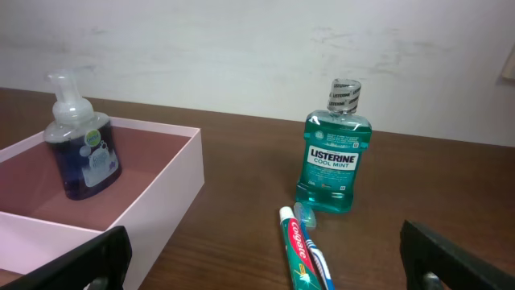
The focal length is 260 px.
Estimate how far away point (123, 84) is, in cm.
68.1
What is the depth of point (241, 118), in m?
0.634
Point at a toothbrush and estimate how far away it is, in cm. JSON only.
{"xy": [315, 252], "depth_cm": 28.0}
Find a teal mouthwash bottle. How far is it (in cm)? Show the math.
Pixel: (339, 130)
Endpoints: (306, 140), (364, 150)
Apparent size = √((364 - 306)² + (150 - 140)²) = 59 px
Actual size ≈ 7.0 cm
Depth = focal length × actual size / apparent size = 260 × 7.0 / 59 = 30.8 cm
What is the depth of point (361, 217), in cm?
35.2
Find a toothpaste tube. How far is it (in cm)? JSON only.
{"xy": [301, 265], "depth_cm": 26.3}
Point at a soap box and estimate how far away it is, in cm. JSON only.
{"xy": [170, 185], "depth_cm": 29.0}
